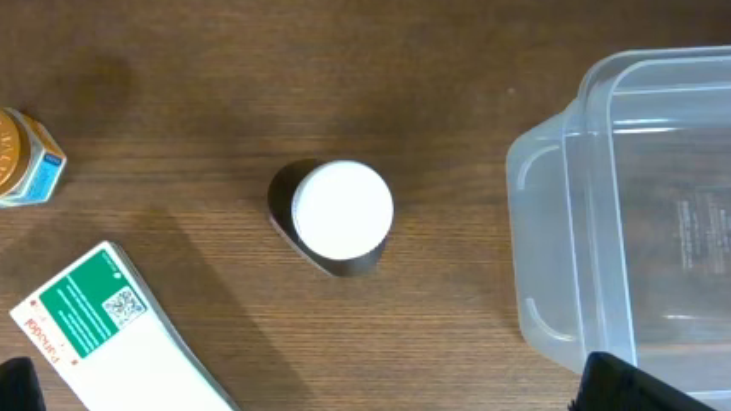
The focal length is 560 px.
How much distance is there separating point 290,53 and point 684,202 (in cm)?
22.1

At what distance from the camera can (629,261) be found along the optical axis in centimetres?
29.6

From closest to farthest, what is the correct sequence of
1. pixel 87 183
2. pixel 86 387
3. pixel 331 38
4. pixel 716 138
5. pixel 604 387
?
1. pixel 604 387
2. pixel 86 387
3. pixel 87 183
4. pixel 331 38
5. pixel 716 138

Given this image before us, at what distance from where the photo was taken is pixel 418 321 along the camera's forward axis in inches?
10.98

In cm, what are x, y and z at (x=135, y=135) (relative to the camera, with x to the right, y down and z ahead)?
(-11.4, -3.5, 26.5)

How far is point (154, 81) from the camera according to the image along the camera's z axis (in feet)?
0.882

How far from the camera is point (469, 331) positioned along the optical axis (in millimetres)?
283

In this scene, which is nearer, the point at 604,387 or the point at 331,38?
the point at 604,387

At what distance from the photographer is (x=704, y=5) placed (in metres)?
0.319

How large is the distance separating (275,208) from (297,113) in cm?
5.1

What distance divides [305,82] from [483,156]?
0.099m

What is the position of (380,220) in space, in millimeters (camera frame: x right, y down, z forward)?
(4, 4, 165)

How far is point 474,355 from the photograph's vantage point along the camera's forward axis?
0.282 m

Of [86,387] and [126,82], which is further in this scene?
[126,82]

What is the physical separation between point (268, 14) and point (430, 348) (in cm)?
18.8

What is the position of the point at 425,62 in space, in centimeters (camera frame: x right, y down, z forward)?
(3.1, -7.5, 29.1)

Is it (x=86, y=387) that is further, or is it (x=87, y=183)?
(x=87, y=183)

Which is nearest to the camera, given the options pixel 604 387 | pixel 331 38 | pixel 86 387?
pixel 604 387

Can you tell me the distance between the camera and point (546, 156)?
296 mm

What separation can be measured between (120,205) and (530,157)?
8.24 inches

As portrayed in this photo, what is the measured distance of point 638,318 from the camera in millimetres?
295

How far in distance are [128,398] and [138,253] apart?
0.068 meters

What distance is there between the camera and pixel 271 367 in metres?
0.266
